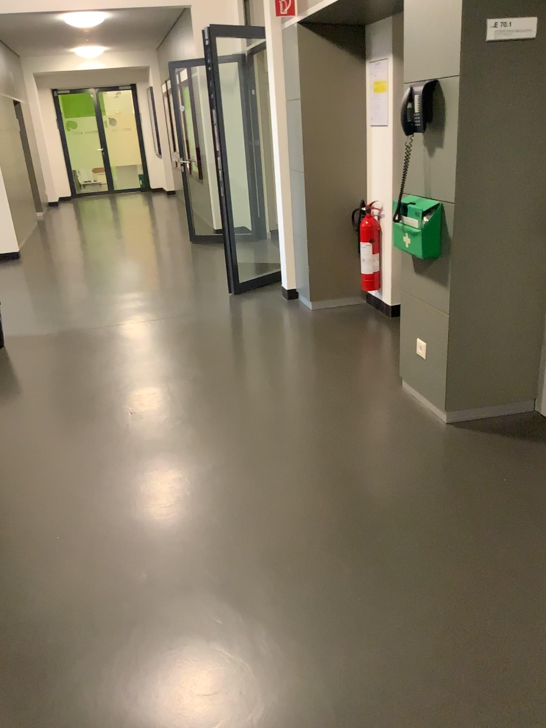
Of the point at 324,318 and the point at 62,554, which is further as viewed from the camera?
the point at 324,318

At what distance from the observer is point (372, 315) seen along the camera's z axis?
15.7 feet

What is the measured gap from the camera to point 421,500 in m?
2.46

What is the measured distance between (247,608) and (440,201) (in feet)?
6.27

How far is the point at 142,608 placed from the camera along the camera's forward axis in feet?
6.63

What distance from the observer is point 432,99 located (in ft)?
8.73

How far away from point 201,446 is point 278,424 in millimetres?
431

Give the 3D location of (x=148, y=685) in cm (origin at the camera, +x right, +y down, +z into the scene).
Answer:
(-36, 94, 173)

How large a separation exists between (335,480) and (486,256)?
3.99 feet

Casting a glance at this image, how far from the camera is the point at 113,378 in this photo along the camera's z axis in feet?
12.8

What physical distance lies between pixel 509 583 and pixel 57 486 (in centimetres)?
192

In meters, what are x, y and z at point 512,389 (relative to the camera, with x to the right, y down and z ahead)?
(1.20, 0.17, 3.02)

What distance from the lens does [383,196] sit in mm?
4402

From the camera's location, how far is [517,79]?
2.50 m

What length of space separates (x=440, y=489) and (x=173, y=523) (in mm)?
1113

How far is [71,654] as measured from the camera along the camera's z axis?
6.10 feet

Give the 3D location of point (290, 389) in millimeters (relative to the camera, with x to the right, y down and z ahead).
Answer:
(108, 198, 3564)

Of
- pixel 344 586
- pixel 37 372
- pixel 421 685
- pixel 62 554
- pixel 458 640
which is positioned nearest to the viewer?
pixel 421 685

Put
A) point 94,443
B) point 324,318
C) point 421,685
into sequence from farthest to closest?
point 324,318
point 94,443
point 421,685

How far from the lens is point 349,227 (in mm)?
4832

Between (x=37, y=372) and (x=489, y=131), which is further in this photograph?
(x=37, y=372)

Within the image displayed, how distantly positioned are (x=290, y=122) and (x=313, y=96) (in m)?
0.29

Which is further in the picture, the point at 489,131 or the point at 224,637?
the point at 489,131
